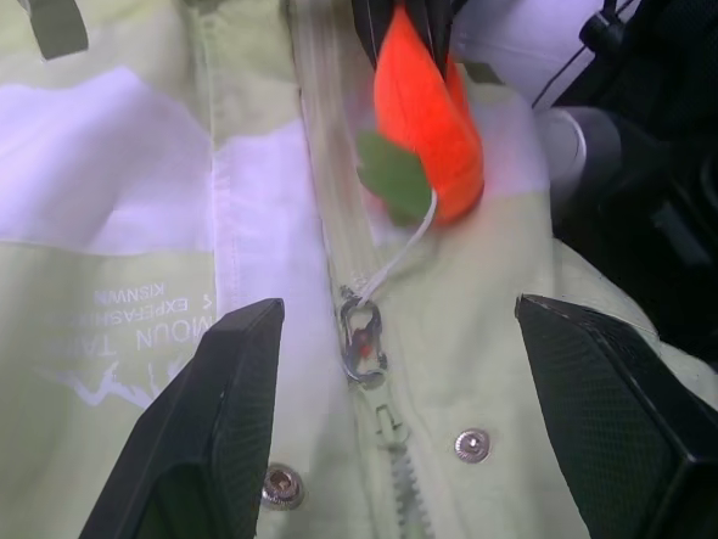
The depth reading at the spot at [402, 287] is 17.1cm.
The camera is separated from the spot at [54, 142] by 16.8cm.
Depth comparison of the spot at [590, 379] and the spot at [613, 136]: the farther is the spot at [613, 136].
